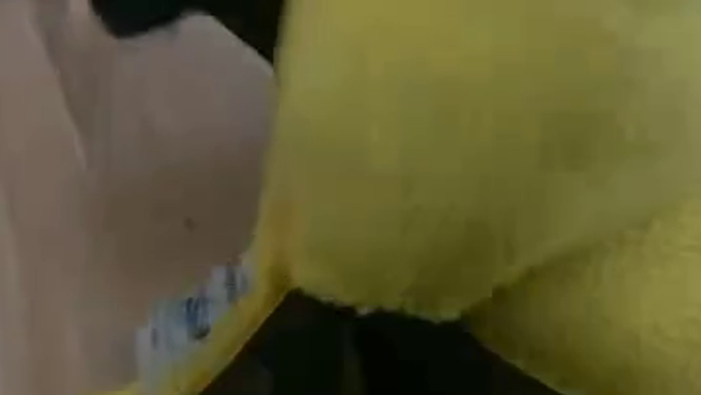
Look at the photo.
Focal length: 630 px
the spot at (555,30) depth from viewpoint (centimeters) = 7.5
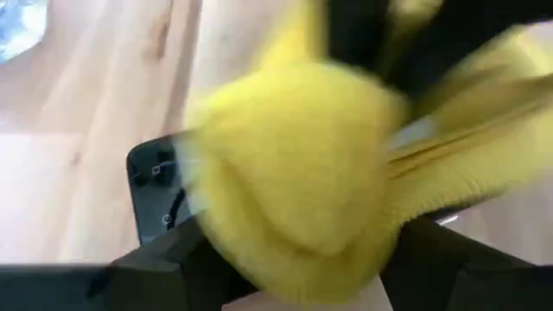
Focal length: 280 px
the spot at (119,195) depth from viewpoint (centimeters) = 11.2
